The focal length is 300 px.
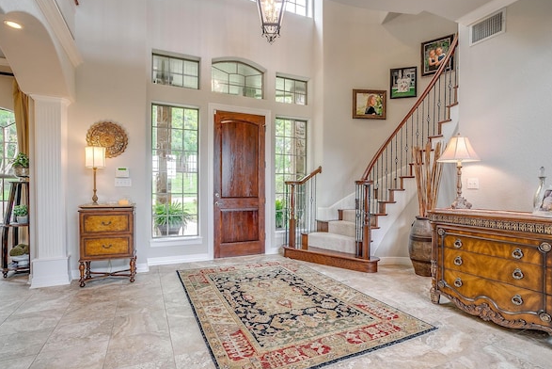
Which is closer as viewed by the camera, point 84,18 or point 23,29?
point 23,29

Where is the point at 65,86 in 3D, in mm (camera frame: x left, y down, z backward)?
(2382, -1112, -3393)

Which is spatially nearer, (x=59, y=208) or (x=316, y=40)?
(x=59, y=208)

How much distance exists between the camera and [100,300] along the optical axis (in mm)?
3017

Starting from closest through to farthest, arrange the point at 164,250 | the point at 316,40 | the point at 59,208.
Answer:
the point at 59,208 < the point at 164,250 < the point at 316,40

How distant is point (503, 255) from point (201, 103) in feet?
14.0

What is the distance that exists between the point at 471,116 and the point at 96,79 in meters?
4.60

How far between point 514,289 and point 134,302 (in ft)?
11.1

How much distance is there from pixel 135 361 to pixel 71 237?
101 inches

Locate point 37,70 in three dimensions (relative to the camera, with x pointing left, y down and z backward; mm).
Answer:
(2531, -1211, -3185)

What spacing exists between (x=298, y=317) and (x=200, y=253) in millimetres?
2548

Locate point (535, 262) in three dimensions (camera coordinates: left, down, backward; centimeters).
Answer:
(-192, 57, -216)

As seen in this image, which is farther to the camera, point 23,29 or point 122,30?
point 122,30

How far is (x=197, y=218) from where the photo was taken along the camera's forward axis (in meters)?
4.80

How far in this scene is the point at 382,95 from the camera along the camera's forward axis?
559 cm

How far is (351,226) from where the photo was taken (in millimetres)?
4677

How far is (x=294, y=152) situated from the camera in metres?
5.62

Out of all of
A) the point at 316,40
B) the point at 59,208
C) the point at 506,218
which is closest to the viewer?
the point at 506,218

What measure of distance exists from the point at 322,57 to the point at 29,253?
17.7 ft

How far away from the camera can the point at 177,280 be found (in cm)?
366

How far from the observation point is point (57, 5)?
2.94m

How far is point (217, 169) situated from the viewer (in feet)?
15.9

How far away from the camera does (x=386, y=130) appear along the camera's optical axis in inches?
222
